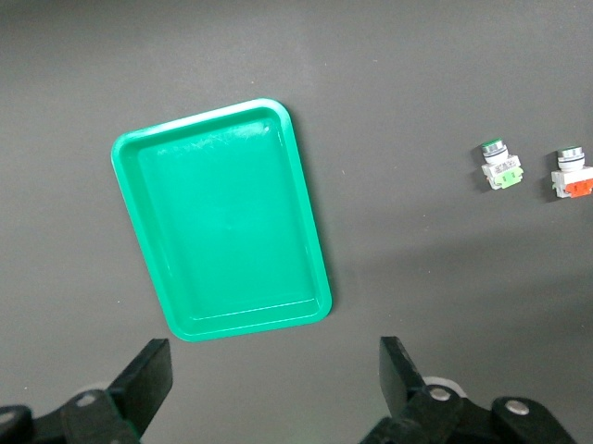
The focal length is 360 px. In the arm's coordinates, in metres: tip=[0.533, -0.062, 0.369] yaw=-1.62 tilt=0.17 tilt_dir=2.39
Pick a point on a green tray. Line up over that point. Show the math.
Green tray: at (213, 187)
Going straight down, the gripper lands at: (319, 213)
Error right in the picture ≈ -0.157 m
Error up in the picture ≈ 0.040 m
Picture right, in the arm's axes = (cos(yaw), sin(yaw)) = (cos(-1.62), sin(-1.62)) = (-0.049, -0.999)
Picture up, in the arm's axes = (-sin(yaw), cos(yaw)) = (0.999, -0.049)
Move = error right · picture right + error up · picture up = -0.157 · (-0.049, -0.999) + 0.040 · (0.999, -0.049) = (0.048, 0.155) m
New position = tip + move = (0.533, -0.062) + (0.048, 0.155) = (0.581, 0.093) m
Distance to move = √(0.048² + 0.155²) = 0.162 m
Lined up to begin with (within 0.02 m)? 0.162 ≥ 0.02, so no
